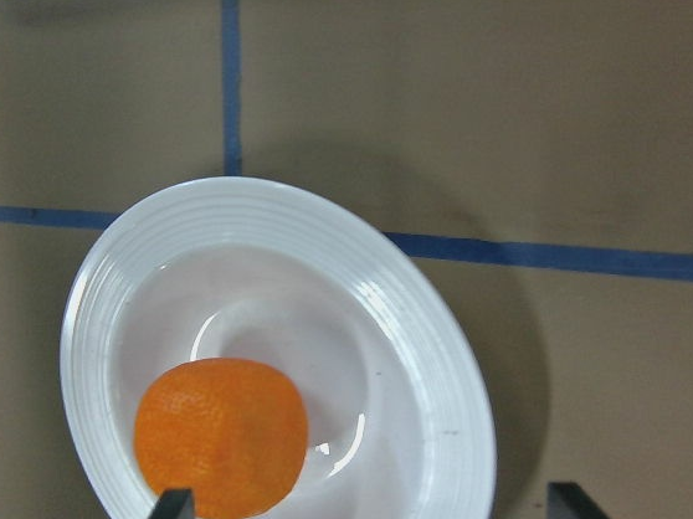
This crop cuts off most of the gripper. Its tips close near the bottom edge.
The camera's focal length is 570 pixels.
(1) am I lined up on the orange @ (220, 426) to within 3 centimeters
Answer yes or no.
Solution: No
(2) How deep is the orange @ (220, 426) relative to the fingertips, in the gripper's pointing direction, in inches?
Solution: Approx. 2.9 inches.
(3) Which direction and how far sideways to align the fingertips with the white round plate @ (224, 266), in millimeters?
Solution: Looks like 60 millimeters to the left.
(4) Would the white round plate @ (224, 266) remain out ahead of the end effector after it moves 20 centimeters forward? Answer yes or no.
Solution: No
